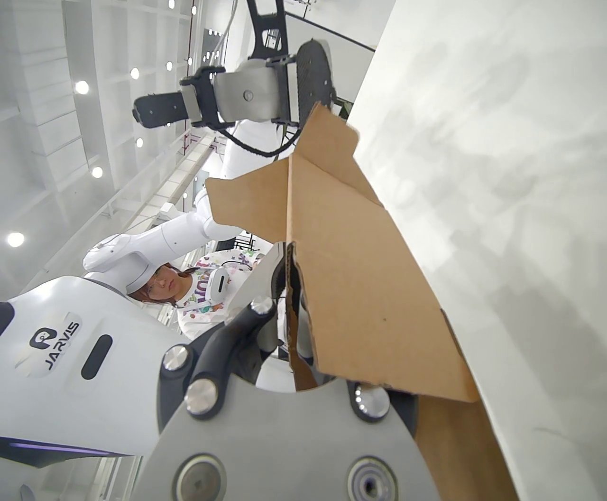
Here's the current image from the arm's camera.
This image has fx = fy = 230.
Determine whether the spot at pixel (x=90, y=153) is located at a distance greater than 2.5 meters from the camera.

yes

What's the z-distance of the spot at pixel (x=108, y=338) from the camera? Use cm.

~35.0 centimeters

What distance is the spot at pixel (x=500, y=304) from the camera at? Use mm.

~171 millimeters

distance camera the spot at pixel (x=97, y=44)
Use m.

~3.299 meters

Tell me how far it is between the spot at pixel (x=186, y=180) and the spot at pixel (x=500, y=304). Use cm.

~681.9 centimeters

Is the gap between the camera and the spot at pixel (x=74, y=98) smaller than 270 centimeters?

no

